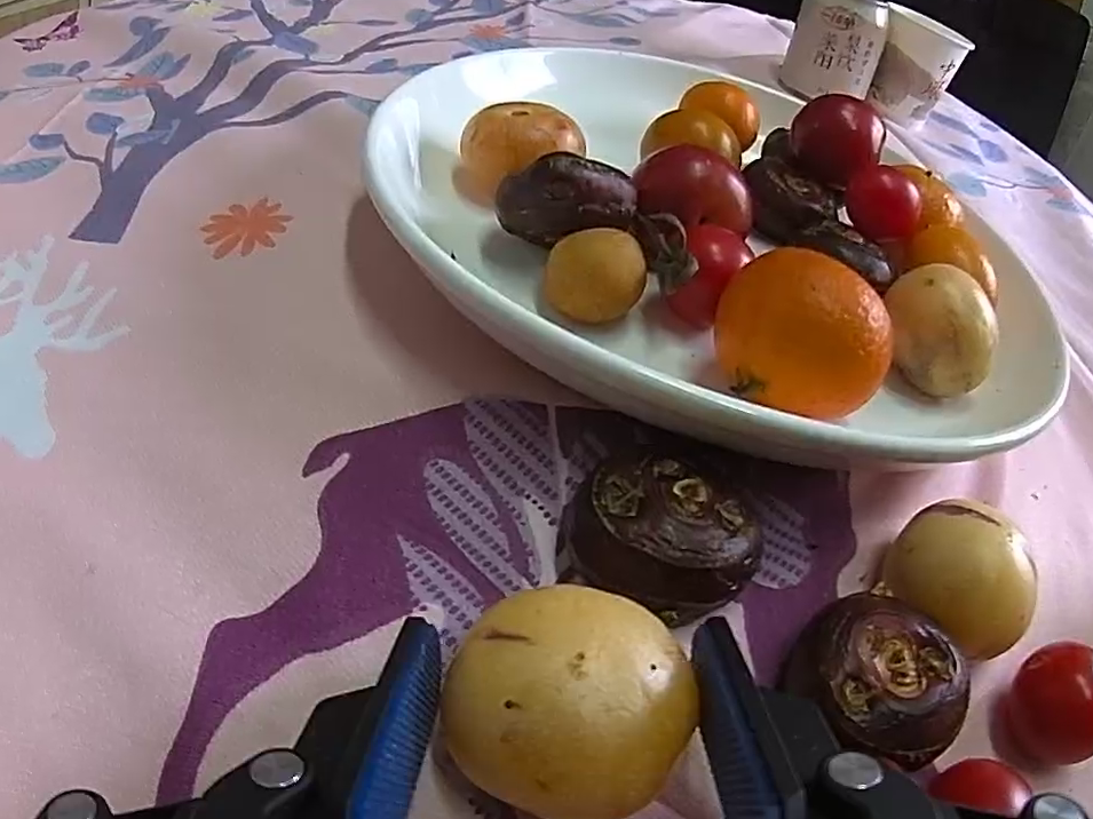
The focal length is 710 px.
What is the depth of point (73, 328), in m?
0.173
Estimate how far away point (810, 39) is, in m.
0.404
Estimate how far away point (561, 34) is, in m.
0.410
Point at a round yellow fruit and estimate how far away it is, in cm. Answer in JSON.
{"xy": [570, 704], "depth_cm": 10.1}
